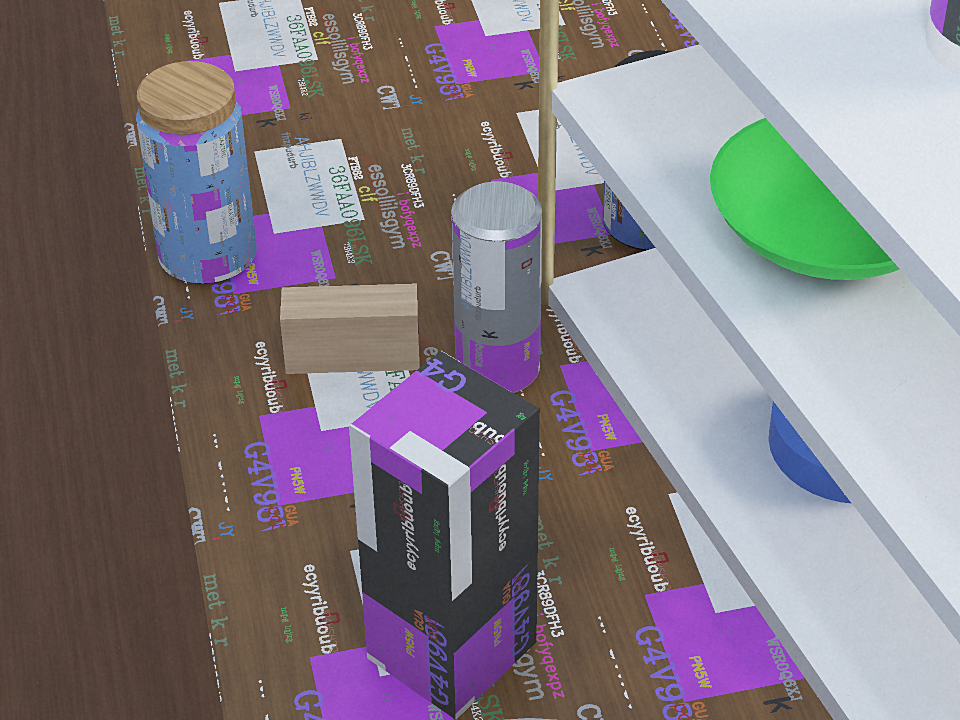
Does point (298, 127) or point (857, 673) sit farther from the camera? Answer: point (298, 127)
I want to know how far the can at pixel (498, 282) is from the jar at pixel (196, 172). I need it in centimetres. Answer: 21.5 cm
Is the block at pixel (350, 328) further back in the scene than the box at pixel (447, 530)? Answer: yes
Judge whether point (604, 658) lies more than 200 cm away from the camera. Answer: no
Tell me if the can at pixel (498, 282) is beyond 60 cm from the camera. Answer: yes
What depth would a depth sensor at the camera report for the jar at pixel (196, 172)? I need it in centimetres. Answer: 126.9 cm
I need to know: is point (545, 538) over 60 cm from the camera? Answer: yes
